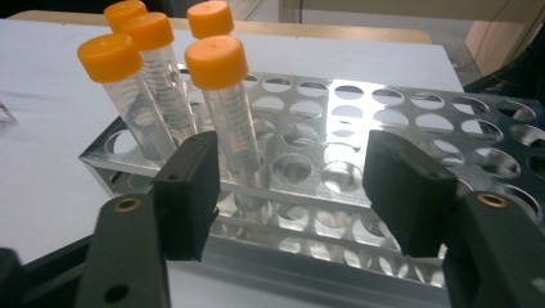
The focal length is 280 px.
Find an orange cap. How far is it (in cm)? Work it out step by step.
Pixel: (208, 14)
Opposite edges: (189, 22), (231, 15)
Size in pixels = √((231 − 189)² + (22 − 15)²) = 43 px
Physical size ≈ 2.0 cm
Depth = focal length × physical size / size in pixels = 280 × 2.0 / 43 = 13.0 cm
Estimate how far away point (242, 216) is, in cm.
14.3
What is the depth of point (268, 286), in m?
0.165
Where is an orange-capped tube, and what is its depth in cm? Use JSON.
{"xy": [118, 16], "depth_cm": 13.8}
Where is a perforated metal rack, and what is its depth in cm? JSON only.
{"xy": [477, 131], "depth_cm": 15.2}
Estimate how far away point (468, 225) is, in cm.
6.4
